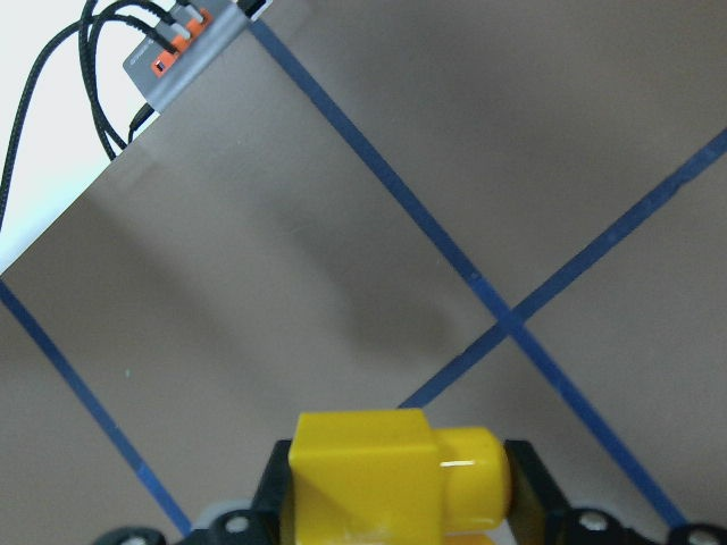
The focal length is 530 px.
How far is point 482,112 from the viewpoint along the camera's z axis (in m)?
0.310

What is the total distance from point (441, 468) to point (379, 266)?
19.1cm

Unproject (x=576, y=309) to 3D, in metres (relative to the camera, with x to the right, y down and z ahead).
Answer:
(0.122, 0.020, 0.306)

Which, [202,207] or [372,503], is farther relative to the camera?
[202,207]

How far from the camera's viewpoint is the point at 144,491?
0.346 metres

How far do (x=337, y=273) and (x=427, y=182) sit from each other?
77 mm

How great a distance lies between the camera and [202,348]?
338 mm

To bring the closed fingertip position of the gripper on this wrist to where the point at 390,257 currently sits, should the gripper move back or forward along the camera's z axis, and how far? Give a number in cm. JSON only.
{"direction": "forward", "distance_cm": 16.0}

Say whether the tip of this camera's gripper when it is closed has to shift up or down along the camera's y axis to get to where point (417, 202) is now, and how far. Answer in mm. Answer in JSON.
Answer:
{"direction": "up", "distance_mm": 101}

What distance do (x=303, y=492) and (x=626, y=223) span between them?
0.817 ft

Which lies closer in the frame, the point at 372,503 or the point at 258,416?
the point at 372,503

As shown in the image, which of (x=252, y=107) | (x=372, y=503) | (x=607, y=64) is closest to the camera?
(x=372, y=503)

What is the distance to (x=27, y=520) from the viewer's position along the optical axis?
358 millimetres

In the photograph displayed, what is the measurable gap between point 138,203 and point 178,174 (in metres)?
0.034

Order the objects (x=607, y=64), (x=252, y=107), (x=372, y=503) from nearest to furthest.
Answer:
(x=372, y=503) < (x=607, y=64) < (x=252, y=107)

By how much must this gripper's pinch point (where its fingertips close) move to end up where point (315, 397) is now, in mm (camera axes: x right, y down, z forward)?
(-44, 20, 169)

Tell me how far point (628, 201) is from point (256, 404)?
255mm

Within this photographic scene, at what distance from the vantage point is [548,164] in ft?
1.004

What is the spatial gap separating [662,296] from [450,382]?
0.130 m

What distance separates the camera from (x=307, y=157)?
1.067ft

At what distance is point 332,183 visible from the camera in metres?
0.324

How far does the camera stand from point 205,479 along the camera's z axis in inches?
13.40

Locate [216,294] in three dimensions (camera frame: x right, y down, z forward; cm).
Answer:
(-9.6, 1.3, 33.6)

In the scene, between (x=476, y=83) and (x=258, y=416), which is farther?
(x=258, y=416)

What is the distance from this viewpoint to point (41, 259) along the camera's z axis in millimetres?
352

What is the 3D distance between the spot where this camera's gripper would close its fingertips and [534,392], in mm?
174

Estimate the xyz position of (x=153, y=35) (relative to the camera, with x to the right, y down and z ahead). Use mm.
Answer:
(-148, -166, 365)
